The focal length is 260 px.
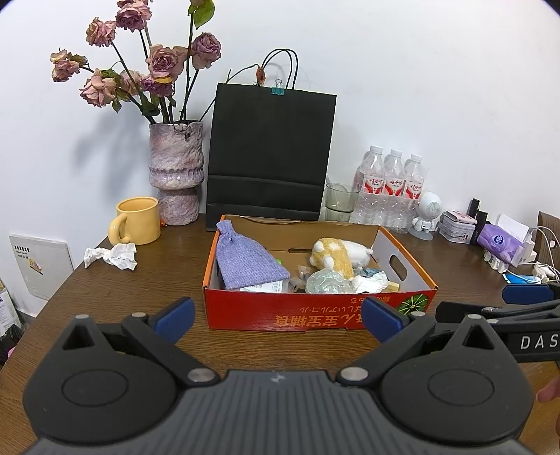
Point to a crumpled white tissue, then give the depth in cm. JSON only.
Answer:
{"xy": [112, 256], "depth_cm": 41.9}

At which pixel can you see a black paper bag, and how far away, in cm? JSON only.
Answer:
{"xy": [270, 158], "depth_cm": 53.4}

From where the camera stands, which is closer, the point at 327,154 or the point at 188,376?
the point at 188,376

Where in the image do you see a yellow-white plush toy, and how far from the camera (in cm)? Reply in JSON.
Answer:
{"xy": [336, 257], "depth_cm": 42.2}

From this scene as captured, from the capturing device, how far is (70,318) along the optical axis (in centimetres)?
28.3

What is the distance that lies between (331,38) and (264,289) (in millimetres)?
600

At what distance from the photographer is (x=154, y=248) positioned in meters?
0.49

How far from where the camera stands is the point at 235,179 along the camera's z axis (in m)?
0.55

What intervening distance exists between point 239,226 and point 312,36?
1.620 feet

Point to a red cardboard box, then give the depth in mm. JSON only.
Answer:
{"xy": [315, 313], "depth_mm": 320}

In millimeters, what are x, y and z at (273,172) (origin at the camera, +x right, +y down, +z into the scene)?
(-12, -132, 546)

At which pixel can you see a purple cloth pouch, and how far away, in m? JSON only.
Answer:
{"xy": [245, 261], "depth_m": 0.363}

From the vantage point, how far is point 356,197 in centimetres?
63.9

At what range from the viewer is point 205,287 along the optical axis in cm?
29.5

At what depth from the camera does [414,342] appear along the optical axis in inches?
2.81

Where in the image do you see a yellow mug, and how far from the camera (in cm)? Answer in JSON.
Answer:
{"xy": [137, 221], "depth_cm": 46.9}

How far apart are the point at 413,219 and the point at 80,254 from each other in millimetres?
1102

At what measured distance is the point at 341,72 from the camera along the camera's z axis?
0.55 meters

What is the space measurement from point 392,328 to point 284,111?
49.5 centimetres

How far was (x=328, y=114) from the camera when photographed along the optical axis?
49.4 cm

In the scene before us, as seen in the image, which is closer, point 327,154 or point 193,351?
point 193,351

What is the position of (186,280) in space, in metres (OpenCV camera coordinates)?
(-0.153, 0.076, 0.416)
